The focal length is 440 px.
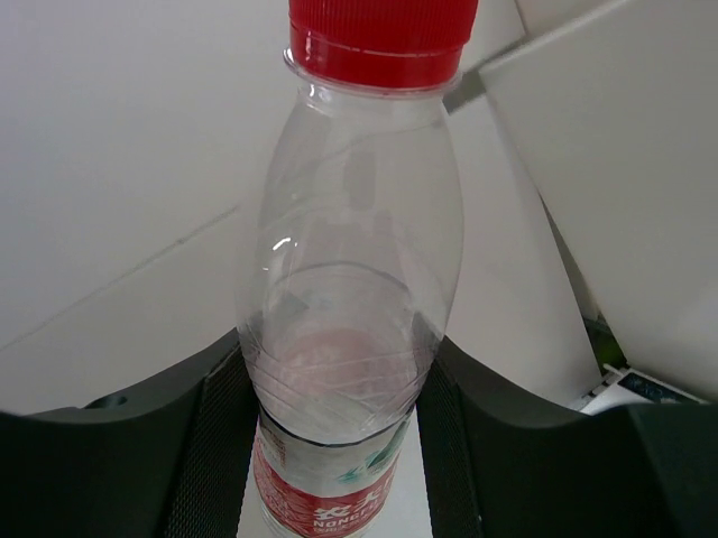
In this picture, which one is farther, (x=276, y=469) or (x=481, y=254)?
(x=481, y=254)

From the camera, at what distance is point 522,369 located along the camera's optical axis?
0.715 m

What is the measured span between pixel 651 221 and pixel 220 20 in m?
0.516

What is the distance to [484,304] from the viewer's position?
2.174 ft

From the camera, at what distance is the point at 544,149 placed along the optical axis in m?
0.561

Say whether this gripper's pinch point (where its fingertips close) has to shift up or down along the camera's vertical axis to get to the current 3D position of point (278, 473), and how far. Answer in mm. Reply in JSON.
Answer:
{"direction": "down", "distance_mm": 45}

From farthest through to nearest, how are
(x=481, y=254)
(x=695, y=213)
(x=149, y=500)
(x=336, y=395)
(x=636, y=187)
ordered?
(x=481, y=254)
(x=636, y=187)
(x=695, y=213)
(x=336, y=395)
(x=149, y=500)

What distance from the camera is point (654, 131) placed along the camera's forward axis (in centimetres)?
41.0

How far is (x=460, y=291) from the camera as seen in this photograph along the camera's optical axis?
64.6 centimetres

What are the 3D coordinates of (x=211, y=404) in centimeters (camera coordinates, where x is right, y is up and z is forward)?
(-3.3, -2.8, 9.6)

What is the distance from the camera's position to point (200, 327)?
1.794ft

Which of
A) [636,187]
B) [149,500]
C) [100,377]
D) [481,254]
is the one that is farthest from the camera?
[481,254]

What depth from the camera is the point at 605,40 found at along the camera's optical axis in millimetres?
400

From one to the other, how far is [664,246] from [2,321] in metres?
0.744

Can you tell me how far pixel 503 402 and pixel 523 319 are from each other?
0.656m

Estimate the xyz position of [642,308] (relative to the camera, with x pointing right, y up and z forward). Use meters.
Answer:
(0.389, -0.045, 0.598)

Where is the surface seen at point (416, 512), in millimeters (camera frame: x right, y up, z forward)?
(58, -241, 444)

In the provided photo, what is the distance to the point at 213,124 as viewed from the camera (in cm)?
48.8

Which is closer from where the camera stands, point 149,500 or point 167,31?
point 149,500

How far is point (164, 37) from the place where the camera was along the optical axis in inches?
17.74

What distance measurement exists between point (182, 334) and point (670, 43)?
1.876 ft

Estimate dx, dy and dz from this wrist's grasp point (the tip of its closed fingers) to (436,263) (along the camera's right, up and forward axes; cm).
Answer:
(11.5, 3.3, 46.7)

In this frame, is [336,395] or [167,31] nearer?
[336,395]

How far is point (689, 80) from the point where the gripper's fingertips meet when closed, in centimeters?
38.9

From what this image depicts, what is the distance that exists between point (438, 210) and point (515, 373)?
1.023 ft

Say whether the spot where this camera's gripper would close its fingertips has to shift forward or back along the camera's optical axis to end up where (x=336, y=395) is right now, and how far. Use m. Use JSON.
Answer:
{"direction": "back", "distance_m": 0.032}

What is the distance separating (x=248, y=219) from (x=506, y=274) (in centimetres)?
38.2
